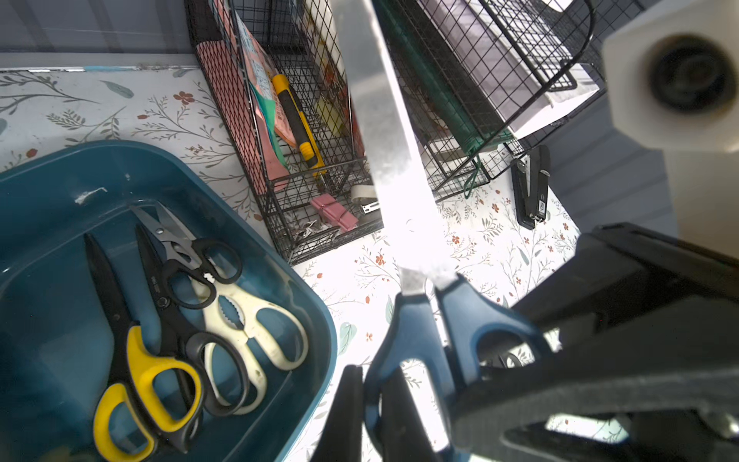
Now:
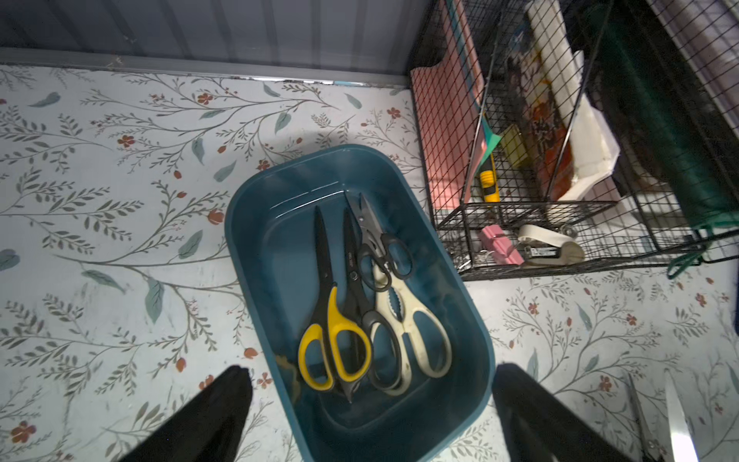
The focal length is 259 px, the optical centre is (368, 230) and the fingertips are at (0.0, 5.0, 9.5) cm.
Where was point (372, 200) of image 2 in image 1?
[173, 204]
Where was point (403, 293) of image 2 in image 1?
[237, 298]
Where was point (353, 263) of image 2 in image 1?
[159, 288]
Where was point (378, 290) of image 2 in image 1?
[201, 306]
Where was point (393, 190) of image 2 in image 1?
[185, 188]
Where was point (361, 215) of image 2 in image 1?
[159, 227]
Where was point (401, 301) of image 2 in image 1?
[237, 307]
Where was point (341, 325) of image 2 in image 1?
[153, 369]
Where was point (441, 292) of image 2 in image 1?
[283, 279]
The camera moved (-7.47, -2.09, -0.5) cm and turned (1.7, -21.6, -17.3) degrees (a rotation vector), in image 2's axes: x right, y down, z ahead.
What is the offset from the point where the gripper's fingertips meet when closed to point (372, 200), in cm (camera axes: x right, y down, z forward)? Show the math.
In image 1: (173, 204)
Lens distortion: small
Corrected for the turn = (173, 204) rotated by (-1.7, 21.6, 17.3) degrees = (308, 181)
Disparity in x = 308 − 372 = -64 px
Pixels from centre = 308 − 368 = -60 px
Depth = (focal length × move right − pixels from centre × move ahead) / disparity = (259 × (-7.47) − (-60) × (-0.5)) / (-64) = (-1934.73 − 30) / (-64) = -1964.73 / (-64) = 30.7 cm
Right of the camera ≈ 0.4 cm
Down from the camera ≈ -3.3 cm
Offset = (right, down, depth) − fingertips = (0.4, -3.3, 30.7) − (0.0, 5.0, 9.5) = (0.4, -8.3, 21.2) cm
Between the fingers? no
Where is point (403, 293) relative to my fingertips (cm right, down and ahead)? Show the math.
In image 1: (237, 298)
Lens distortion: small
Corrected for the turn = (237, 298) rotated by (-1.7, 21.6, 17.3) degrees = (329, 274)
Disparity in x = 329 − 403 = -74 px
Pixels from centre = 329 − 368 = -39 px
Depth = (focal length × move right − pixels from centre × move ahead) / disparity = (259 × (-7.47) − (-39) × (-0.5)) / (-74) = (-1934.73 − 19.5) / (-74) = -1954.23 / (-74) = 26.4 cm
Right of the camera ≈ 3.5 cm
Down from the camera ≈ 6.1 cm
Offset = (right, down, depth) − fingertips = (3.5, 6.1, 26.4) − (0.0, 5.0, 9.5) = (3.5, 1.1, 16.9) cm
Between the fingers? no
